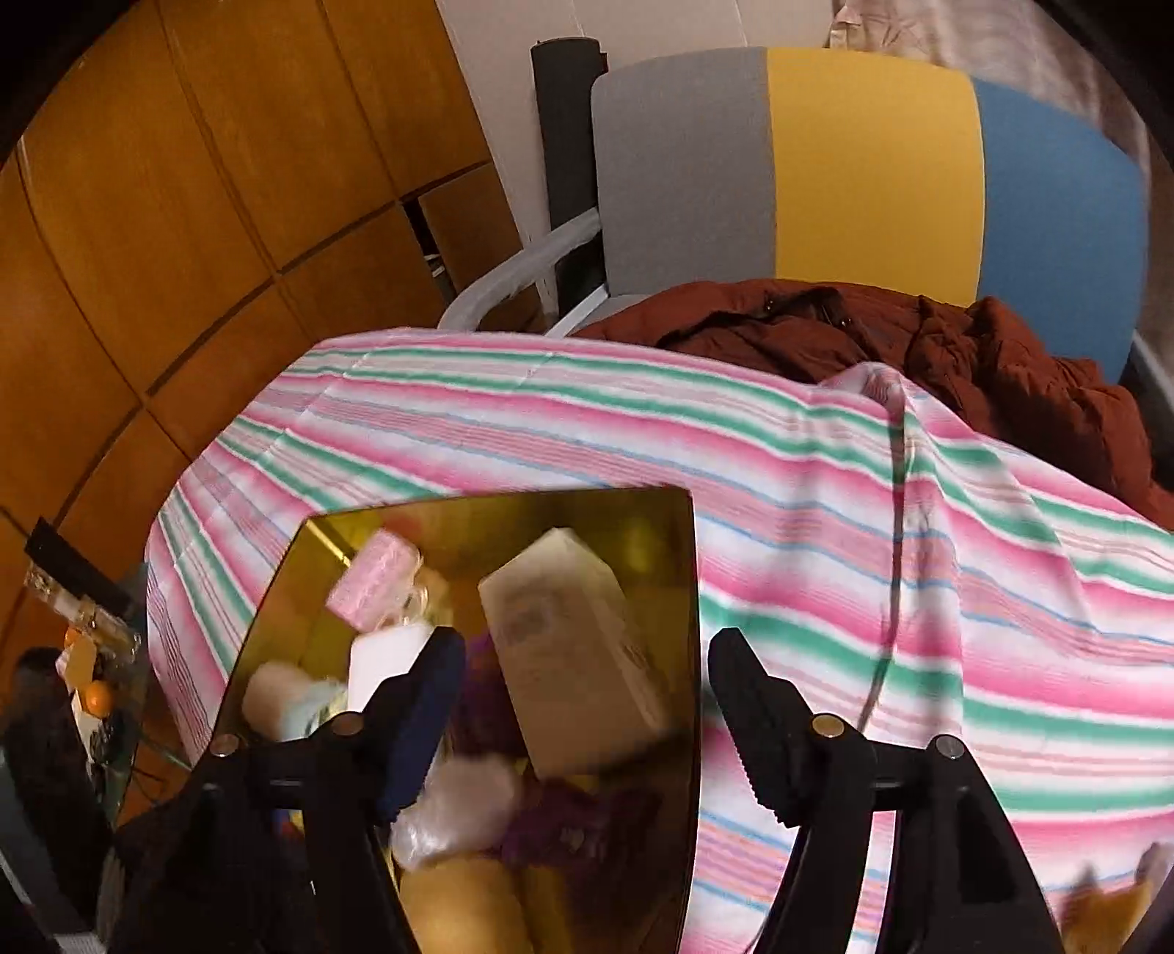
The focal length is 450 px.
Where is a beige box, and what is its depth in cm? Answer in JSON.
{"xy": [573, 654], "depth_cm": 17.4}
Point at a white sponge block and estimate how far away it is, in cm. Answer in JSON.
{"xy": [386, 654], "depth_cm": 23.6}
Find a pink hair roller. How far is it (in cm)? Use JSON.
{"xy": [371, 580], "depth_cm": 26.2}
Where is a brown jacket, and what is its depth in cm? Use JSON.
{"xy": [954, 346], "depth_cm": 42.2}
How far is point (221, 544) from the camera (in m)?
0.399
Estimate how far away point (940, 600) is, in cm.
17.9
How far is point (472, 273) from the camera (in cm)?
115.0
